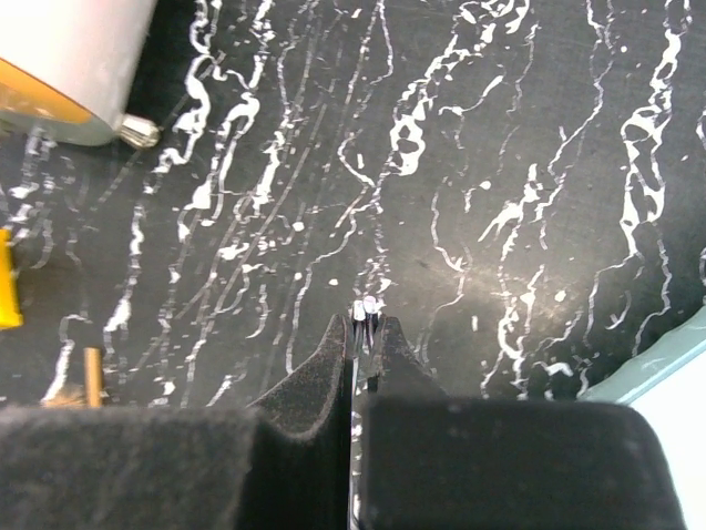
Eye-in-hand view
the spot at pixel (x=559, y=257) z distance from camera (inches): 12
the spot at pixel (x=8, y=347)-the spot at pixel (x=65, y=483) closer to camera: spot at pixel (x=65, y=483)
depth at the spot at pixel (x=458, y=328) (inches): 13
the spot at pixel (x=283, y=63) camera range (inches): 15
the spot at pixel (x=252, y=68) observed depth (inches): 15
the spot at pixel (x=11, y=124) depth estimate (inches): 14
